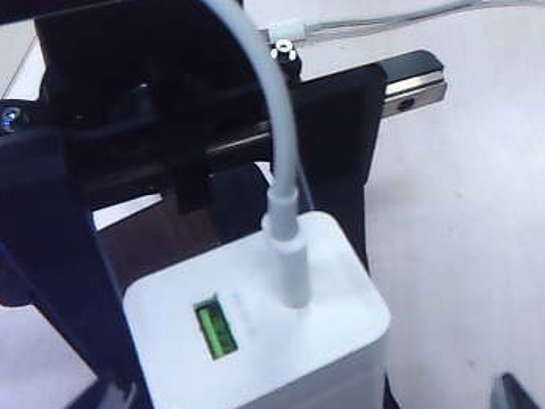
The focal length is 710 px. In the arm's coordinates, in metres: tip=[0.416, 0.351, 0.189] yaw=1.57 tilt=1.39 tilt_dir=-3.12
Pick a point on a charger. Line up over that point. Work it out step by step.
Charger: pixel (264, 356)
Going straight down, the gripper lands: below the image
Offset right in the image: about -0.016 m
Offset up in the image: about 0.023 m
Image right, in the arm's axes = (cos(yaw), sin(yaw)) = (cos(1.57), sin(1.57)) = (0.001, 1.000)
Image up, in the arm's axes = (-sin(yaw), cos(yaw)) = (-1.000, 0.001)
Move = offset right * image right + offset up * image up = -0.016 * (0.001, 1.000) + 0.023 * (-1.000, 0.001) = (-0.023, -0.016) m
New position = tip + move = (0.416, 0.351) + (-0.023, -0.016) = (0.393, 0.335) m
Distance to move = sqrt((-0.023)^2 + (-0.016)^2) = 0.028 m
Lined up before moving (within 0.02 m)? 0.028 >= 0.02, so no
